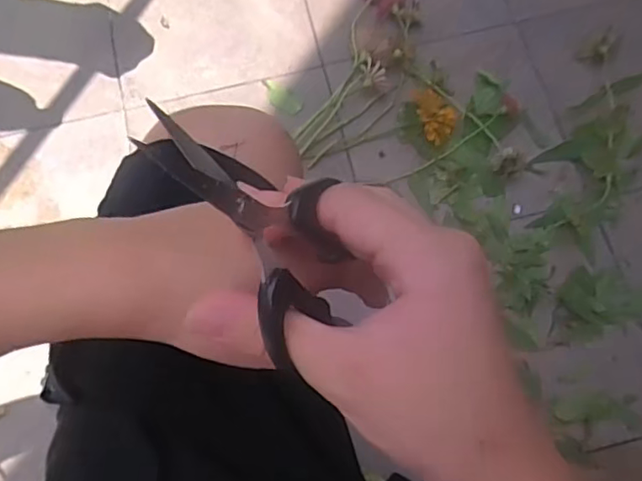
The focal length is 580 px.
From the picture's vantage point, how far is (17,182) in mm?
848

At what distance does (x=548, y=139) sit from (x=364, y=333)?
775 mm

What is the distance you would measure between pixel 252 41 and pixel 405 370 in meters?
0.84

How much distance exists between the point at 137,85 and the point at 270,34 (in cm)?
22.5

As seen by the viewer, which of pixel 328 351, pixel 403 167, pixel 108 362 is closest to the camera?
pixel 328 351

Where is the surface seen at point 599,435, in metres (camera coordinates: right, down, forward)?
(0.344, 0.240, 0.717)

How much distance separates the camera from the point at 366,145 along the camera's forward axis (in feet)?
2.83

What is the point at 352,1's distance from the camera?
943mm

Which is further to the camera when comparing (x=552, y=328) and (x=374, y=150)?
(x=374, y=150)

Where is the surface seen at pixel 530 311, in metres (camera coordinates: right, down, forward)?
(0.280, 0.095, 0.776)

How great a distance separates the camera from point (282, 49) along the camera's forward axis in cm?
92.8

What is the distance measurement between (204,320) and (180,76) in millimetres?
791

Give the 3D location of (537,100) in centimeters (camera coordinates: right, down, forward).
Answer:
(33.3, -21.6, 89.7)

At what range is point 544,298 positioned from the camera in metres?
0.78

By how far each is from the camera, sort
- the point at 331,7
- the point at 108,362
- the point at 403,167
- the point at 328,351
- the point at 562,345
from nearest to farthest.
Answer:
the point at 328,351
the point at 108,362
the point at 562,345
the point at 403,167
the point at 331,7

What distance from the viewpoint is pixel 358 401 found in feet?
0.63

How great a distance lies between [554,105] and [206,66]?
21.43 inches

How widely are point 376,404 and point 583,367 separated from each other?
2.129ft

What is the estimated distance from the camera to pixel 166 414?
1.015 ft

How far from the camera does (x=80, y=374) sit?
33.1cm

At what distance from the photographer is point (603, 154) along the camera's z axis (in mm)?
829

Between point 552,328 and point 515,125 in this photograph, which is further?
point 515,125
